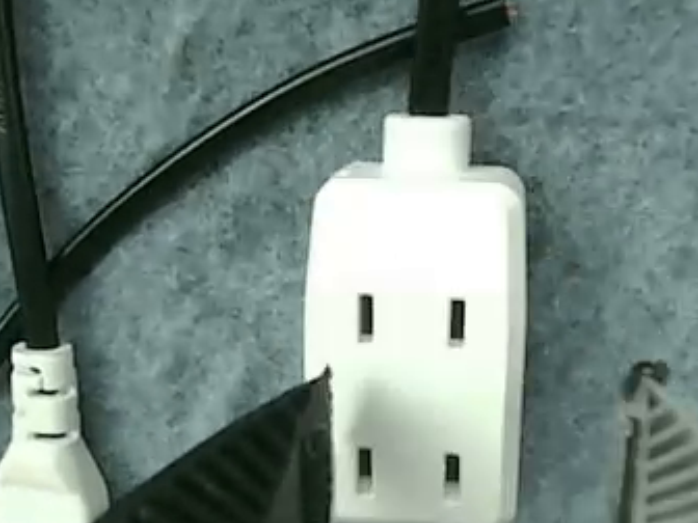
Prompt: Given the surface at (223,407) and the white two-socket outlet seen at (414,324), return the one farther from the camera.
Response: the surface at (223,407)

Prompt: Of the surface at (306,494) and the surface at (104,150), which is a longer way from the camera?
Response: the surface at (104,150)

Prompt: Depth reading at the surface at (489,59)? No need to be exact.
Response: 13cm

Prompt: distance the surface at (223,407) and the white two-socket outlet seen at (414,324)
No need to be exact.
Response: 4cm

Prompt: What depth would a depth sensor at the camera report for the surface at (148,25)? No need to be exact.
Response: 14cm

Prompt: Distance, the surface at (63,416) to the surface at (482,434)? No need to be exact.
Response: 7cm

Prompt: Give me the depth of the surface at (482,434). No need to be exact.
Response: 12cm

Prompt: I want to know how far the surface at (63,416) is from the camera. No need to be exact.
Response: 15cm

